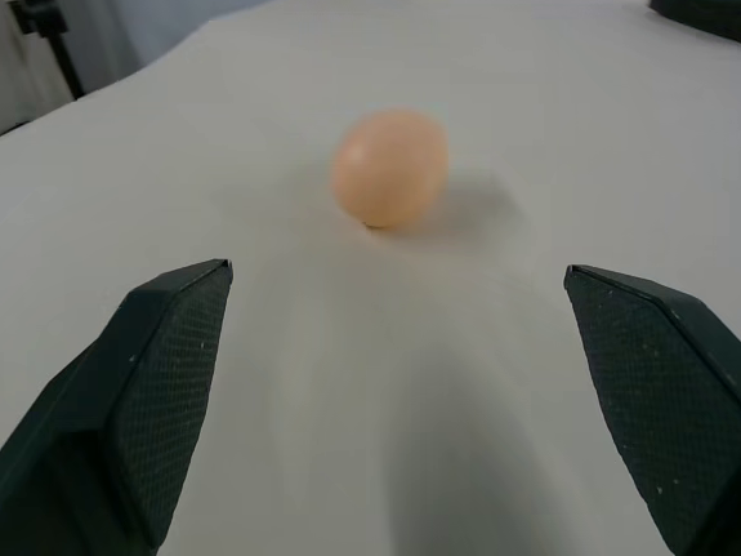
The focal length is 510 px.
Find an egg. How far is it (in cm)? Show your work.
Position in the image: (389, 168)
Opposite edges: (333, 168), (447, 168)
Apparent size = 447 - 333 = 114 px
Actual size ≈ 4.6 cm
Depth = focal length * actual size / apparent size = 510 * 4.6 / 114 = 20.6 cm
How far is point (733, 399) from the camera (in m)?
0.06
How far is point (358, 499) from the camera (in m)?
0.13
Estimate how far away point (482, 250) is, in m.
0.20
